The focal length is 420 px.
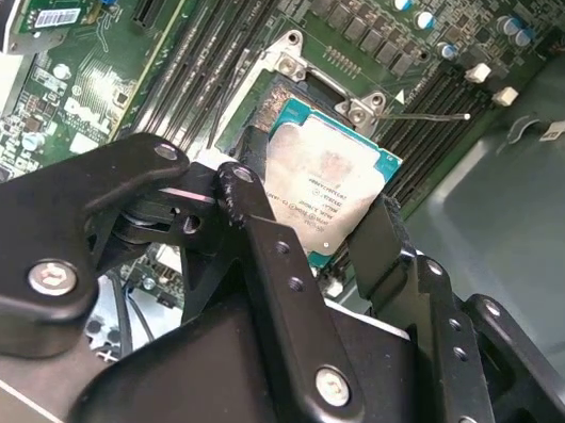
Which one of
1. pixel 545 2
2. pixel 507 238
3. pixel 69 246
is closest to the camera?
pixel 69 246

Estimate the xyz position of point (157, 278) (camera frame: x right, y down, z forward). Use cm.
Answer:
(-8.5, 4.5, 28.7)

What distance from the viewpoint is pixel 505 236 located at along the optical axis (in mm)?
191

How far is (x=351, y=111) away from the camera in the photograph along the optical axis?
0.23 m

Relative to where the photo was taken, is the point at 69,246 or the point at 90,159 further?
the point at 90,159

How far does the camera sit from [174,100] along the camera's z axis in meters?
0.23

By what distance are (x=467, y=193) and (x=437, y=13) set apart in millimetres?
97

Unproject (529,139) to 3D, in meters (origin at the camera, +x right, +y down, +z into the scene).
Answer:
(0.127, -0.037, 0.213)

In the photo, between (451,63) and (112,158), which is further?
(451,63)

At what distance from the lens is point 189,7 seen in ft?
0.65

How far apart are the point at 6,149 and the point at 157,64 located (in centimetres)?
11.4

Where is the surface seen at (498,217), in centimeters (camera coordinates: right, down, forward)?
(10.5, 0.3, 20.2)

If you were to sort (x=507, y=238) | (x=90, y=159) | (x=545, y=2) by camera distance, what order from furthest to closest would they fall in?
(x=545, y=2) > (x=507, y=238) > (x=90, y=159)

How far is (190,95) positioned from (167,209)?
142 millimetres

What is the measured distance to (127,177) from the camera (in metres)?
0.09

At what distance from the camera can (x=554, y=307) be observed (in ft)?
0.48

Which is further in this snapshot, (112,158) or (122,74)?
(122,74)

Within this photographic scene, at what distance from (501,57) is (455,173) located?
0.07 meters

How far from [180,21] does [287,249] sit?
0.16 metres

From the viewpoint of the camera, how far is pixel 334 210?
0.486ft

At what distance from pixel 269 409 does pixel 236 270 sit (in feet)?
0.11

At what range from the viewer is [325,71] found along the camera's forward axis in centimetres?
22.6

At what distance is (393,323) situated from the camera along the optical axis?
10.7 centimetres
